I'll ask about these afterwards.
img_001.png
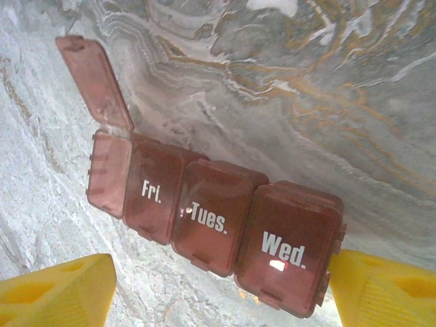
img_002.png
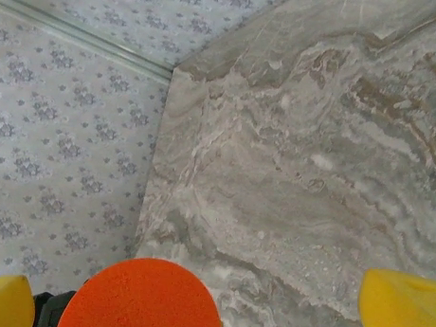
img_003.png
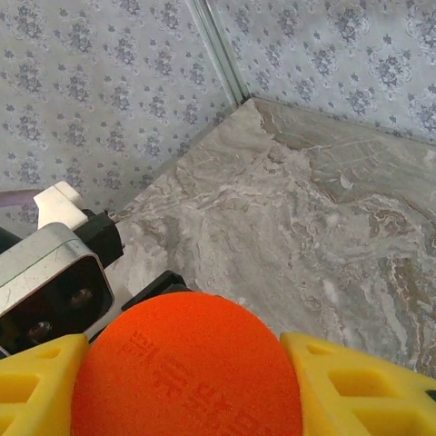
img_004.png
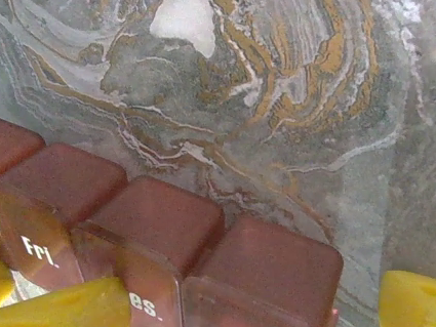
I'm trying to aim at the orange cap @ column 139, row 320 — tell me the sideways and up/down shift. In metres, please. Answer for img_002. 0.017 m to the left, then 0.020 m down
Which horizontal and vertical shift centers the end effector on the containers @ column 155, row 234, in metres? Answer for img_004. 0.021 m to the left, then 0.017 m up
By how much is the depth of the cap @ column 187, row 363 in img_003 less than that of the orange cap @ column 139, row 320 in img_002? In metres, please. 0.033 m
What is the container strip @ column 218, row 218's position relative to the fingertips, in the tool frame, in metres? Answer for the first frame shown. 0.001 m to the left, then 0.013 m up, then 0.009 m forward
